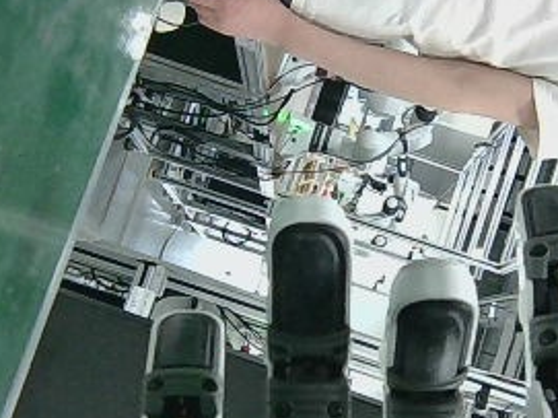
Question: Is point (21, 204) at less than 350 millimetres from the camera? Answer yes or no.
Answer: Yes.

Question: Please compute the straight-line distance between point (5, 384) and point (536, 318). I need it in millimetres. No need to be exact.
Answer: 119 millimetres.

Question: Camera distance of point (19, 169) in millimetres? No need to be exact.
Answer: 188 millimetres.

